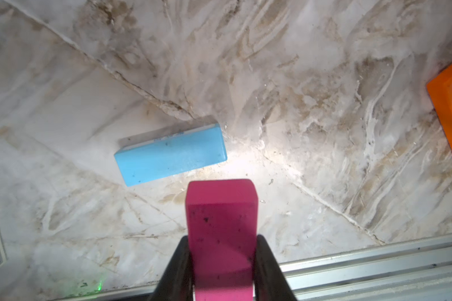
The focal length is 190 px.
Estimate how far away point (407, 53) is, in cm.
15.9
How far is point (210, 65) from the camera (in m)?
0.150
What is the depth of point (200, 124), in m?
0.162
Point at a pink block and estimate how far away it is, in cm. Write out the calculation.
Pixel: (222, 202)
Opposite edges: (188, 240), (256, 240)
Size in the image = 256 - 188 = 68 px
True size: about 2.8 cm
Distance from the camera = focal length * true size / size in the image = 190 * 2.8 / 68 = 7.8 cm
